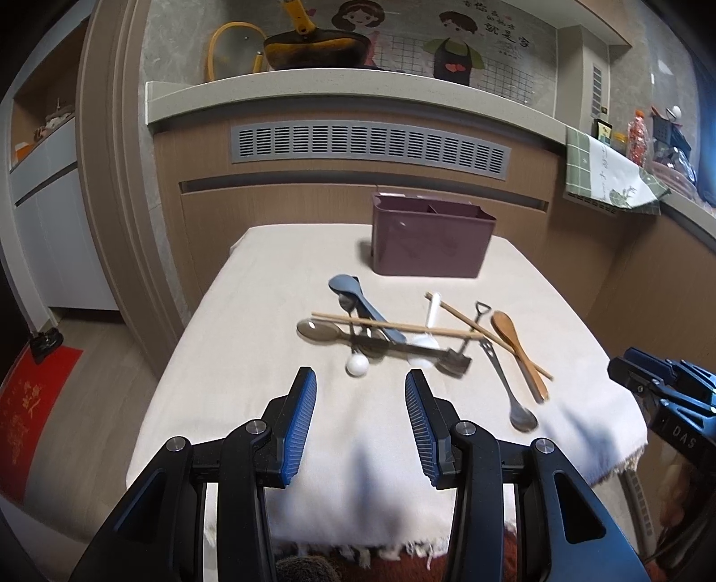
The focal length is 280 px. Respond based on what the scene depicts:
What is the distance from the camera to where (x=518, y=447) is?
0.224 feet

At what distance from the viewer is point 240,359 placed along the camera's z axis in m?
0.270

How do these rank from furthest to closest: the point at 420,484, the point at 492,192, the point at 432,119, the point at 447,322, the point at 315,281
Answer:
the point at 492,192 → the point at 432,119 → the point at 315,281 → the point at 447,322 → the point at 420,484

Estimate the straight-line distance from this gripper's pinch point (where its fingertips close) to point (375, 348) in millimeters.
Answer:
159

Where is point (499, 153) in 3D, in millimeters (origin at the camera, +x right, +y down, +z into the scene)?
(307, -327, 483)

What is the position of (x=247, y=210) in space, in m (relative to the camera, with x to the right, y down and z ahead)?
(-0.242, -0.201, 0.540)

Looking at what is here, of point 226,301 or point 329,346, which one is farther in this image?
point 226,301

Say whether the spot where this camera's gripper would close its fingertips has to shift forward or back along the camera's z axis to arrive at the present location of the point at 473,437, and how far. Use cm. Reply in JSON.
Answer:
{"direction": "back", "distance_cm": 6.1}

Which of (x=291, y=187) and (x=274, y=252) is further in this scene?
(x=291, y=187)

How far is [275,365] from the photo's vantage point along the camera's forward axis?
26.8 cm

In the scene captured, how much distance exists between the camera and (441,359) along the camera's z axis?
27.7 centimetres

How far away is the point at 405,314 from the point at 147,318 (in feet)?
2.012

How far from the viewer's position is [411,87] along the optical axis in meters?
0.388

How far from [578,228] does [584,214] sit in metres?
0.045

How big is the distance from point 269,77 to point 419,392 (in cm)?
55.1

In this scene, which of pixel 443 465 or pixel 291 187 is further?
pixel 291 187

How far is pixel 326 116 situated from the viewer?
439mm

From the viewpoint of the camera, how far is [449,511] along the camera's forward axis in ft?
0.516

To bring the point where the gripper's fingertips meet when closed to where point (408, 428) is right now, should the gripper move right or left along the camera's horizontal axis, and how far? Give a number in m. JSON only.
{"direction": "right", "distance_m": 0.043}

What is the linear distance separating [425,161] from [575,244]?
52.3 centimetres

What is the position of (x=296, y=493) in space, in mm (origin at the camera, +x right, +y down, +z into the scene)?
(-47, 142, 166)

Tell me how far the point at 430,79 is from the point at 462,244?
330 mm

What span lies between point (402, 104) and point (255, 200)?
0.363 metres

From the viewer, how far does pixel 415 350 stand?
28.1cm

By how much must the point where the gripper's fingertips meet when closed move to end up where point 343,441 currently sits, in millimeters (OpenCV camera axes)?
(-13, 80, 76)

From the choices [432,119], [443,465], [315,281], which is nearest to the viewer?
[443,465]

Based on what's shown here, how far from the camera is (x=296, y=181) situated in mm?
521
